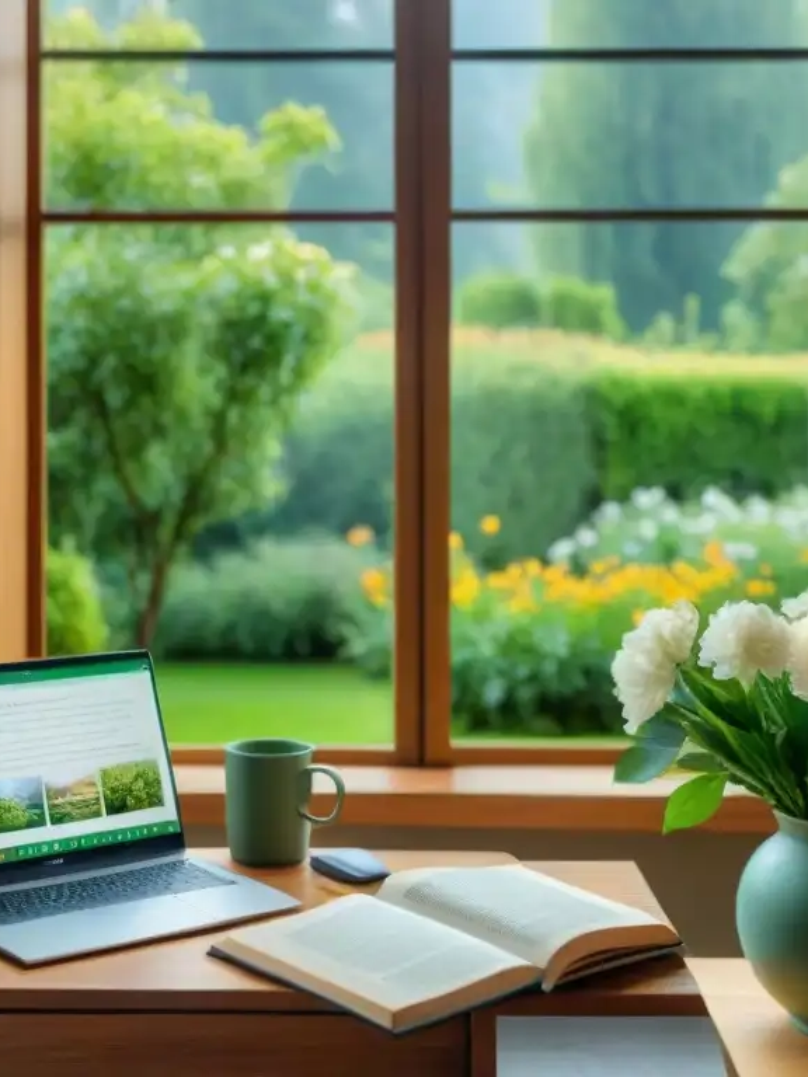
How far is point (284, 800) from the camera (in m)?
1.902
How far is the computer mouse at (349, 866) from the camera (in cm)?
186.7
